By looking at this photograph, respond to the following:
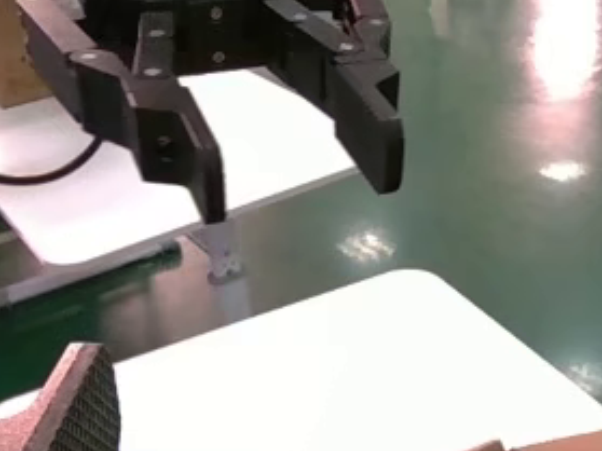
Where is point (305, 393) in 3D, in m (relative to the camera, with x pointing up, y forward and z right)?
(-0.185, 1.017, 0.005)

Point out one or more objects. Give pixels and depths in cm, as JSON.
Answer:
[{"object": "white tabletop", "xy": [292, 408], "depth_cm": 99.3}]

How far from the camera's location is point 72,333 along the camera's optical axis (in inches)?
96.07

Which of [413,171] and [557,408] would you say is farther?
[413,171]

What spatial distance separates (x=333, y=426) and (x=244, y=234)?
198.3 centimetres

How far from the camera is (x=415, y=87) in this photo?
3906 millimetres

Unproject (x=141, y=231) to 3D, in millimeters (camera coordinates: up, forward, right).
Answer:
(-12, 1357, -225)

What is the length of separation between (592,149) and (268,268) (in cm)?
129.4

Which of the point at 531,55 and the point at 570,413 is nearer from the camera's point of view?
the point at 570,413

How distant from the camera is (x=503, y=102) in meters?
3.687

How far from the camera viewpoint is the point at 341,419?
3.191ft

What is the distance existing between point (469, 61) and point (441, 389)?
10.828 ft

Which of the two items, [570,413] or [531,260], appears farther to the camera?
[531,260]

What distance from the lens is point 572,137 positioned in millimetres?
3377

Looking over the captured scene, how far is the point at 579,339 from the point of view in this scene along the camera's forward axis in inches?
91.31

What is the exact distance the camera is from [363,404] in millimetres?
989

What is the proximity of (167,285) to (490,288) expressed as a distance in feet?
2.917

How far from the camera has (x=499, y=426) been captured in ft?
3.107
